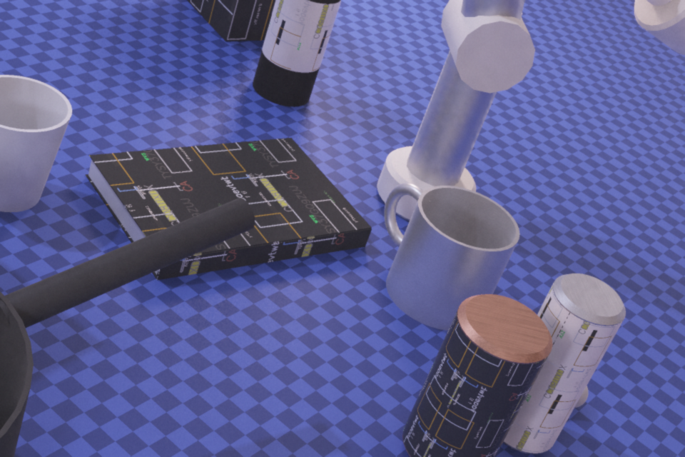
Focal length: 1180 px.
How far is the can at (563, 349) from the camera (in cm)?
86.8
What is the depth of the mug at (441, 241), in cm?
99.2
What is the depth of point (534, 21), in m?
1.549
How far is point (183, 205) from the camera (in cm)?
94.6
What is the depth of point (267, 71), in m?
1.154
